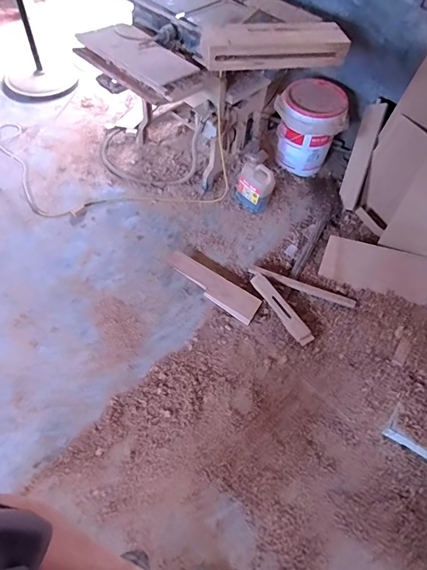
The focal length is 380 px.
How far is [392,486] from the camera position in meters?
1.326

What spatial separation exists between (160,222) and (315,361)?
955mm

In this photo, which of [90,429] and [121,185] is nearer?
[90,429]

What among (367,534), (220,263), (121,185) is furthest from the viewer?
(121,185)

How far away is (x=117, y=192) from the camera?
6.447 ft

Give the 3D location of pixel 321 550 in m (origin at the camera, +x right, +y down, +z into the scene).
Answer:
(0.350, 0.858, 1.224)

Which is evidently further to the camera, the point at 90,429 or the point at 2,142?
the point at 2,142

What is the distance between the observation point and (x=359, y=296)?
1.633 meters

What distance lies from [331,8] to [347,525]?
7.005ft

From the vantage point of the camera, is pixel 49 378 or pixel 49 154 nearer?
pixel 49 378

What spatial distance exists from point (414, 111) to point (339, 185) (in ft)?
1.671

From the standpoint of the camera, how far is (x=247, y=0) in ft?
5.354

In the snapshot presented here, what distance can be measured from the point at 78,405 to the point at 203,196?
112.6 centimetres

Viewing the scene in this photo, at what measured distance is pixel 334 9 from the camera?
174.6cm

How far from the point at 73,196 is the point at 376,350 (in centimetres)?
156.9

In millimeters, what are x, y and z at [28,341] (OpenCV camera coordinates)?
(-719, 219, 1473)

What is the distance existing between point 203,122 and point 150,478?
1405mm

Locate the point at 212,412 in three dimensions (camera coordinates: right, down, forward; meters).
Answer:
(-0.005, 0.487, 1.446)

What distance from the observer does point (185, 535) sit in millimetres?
1232

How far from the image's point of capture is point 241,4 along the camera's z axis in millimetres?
1597

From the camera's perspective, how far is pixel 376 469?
1356 mm

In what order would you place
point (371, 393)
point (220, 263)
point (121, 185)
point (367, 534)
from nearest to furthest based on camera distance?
point (367, 534) < point (371, 393) < point (220, 263) < point (121, 185)

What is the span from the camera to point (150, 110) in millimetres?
2010
